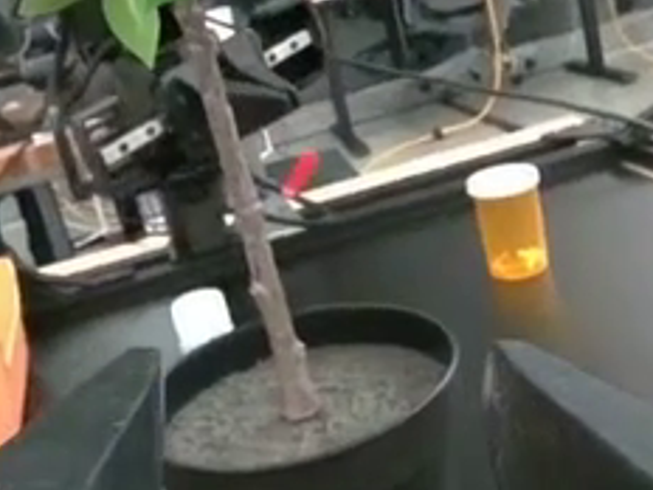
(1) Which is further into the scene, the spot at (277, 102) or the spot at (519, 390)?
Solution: I think the spot at (277, 102).
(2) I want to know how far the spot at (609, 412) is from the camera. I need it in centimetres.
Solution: That's 8.5 cm.
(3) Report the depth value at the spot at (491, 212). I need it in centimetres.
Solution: It's 60.9 cm away.
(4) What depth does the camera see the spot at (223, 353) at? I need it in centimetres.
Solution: It's 34.8 cm away.
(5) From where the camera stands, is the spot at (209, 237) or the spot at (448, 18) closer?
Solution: That's the spot at (209, 237).
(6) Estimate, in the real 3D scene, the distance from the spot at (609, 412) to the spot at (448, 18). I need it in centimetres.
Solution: I get 461.4 cm.
